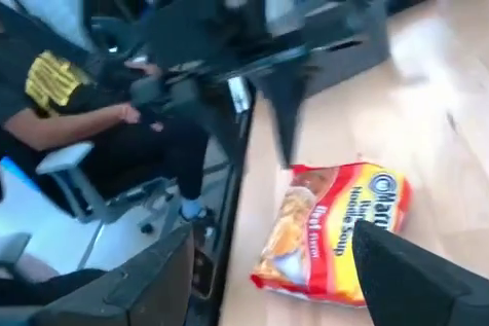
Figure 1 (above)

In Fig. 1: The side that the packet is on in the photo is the right.
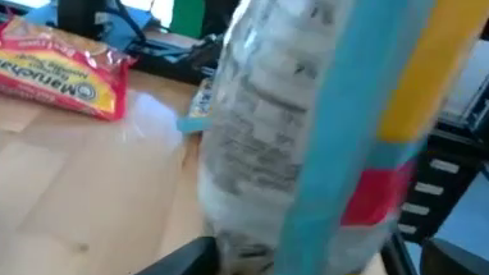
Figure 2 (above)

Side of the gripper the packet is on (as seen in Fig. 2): left
